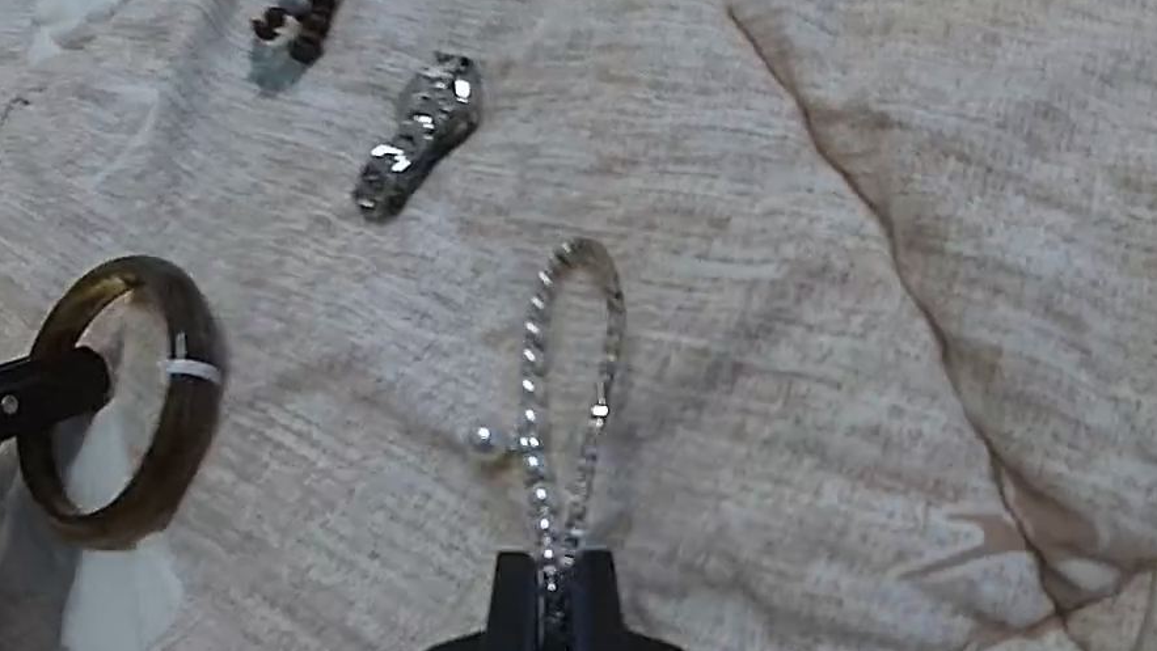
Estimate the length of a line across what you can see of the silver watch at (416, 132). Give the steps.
True span ≈ 4.3 cm
Opposite edges: (353, 201), (479, 65)
Span in pixels = √((479 − 353)² + (201 − 65)²) = 185 px
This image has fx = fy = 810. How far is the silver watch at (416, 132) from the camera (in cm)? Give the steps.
Depth = focal length × true span / span in pixels = 810 × 4.3 / 185 = 18.8 cm
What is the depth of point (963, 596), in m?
0.096
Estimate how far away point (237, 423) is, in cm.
16.6
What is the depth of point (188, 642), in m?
0.147
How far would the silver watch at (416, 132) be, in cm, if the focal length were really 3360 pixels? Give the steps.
Depth = focal length × true span / span in pixels = 3360 × 4.3 / 185 = 78.1 cm
